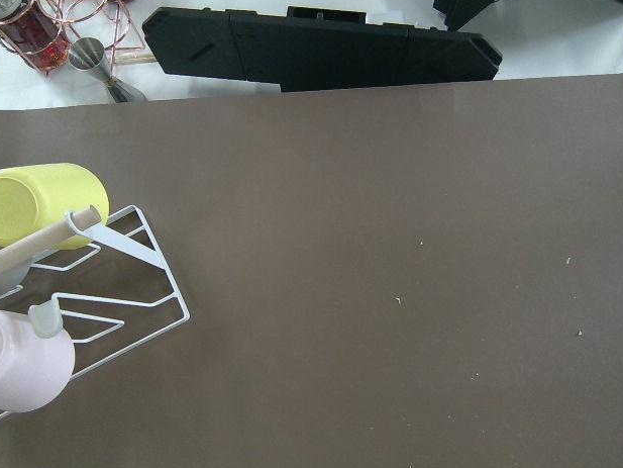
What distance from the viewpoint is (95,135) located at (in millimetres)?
512

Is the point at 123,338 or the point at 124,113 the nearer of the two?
the point at 123,338

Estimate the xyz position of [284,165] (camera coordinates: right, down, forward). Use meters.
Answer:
(-0.029, -0.073, 0.500)

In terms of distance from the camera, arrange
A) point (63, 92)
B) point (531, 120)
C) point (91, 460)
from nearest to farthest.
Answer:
1. point (91, 460)
2. point (531, 120)
3. point (63, 92)

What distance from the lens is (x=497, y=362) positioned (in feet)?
1.487

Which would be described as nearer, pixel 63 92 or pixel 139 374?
pixel 139 374

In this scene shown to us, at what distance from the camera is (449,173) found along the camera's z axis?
0.495 meters

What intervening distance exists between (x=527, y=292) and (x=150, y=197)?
0.397 m

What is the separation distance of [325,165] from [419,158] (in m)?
0.100

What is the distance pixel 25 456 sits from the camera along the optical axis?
17.42 inches

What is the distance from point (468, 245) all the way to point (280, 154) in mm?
217

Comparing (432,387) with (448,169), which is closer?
(432,387)

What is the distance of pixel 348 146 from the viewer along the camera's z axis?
0.504 m

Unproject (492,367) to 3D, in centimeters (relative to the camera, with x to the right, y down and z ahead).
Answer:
(17.4, 12.9, 45.2)

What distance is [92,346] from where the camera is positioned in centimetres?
46.3

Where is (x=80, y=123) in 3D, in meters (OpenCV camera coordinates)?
(-0.253, -0.121, 0.515)

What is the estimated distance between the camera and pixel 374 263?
0.476 metres

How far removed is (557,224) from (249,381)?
13.71 inches

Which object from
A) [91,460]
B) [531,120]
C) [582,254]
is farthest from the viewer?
[531,120]

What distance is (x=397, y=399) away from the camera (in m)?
0.448

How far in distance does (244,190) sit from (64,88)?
1.081 ft

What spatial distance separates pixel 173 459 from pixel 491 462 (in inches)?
11.70

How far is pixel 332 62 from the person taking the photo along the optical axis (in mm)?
532
